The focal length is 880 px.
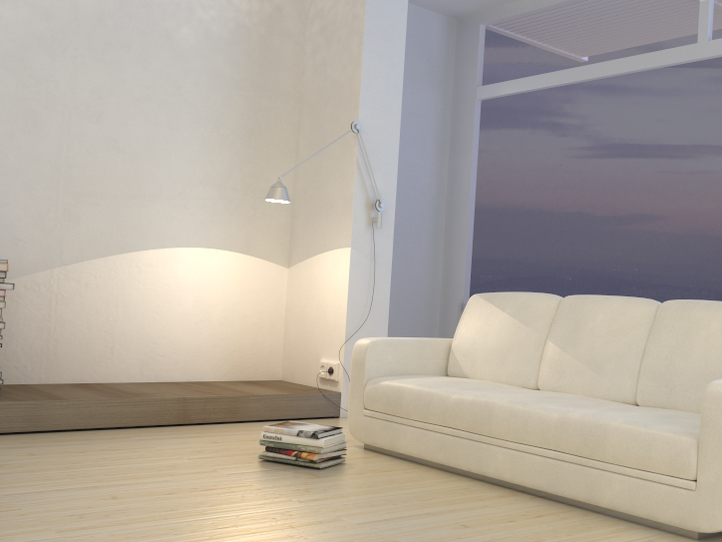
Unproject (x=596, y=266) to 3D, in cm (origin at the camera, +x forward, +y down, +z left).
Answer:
(1149, -7, -310)

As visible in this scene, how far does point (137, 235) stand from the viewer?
5538 mm

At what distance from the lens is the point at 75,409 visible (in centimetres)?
460

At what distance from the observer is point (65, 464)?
12.4ft

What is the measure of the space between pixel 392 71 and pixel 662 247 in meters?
6.69

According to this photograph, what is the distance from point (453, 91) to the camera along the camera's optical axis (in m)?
8.77

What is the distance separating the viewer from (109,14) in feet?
17.8

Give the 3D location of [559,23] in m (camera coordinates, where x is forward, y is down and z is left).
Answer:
(8.39, -2.36, -1.90)

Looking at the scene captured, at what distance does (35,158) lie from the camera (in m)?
5.16

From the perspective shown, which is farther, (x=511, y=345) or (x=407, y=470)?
(x=511, y=345)

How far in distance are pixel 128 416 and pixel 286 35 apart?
113 inches

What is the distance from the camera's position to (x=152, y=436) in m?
4.57

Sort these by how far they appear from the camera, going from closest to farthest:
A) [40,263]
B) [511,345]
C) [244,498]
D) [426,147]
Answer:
1. [244,498]
2. [511,345]
3. [40,263]
4. [426,147]

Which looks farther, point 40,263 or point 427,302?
point 427,302

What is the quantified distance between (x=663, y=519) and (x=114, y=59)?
13.4ft

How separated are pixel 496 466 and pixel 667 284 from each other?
8266mm

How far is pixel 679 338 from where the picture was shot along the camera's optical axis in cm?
379

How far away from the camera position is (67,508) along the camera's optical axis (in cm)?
305

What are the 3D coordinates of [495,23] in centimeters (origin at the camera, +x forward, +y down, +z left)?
(846, -237, -129)

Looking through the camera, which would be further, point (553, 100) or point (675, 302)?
point (553, 100)

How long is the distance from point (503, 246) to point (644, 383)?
26.1ft

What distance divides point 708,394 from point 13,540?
2298 millimetres

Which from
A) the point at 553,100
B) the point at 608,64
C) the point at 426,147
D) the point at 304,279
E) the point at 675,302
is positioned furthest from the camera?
the point at 553,100
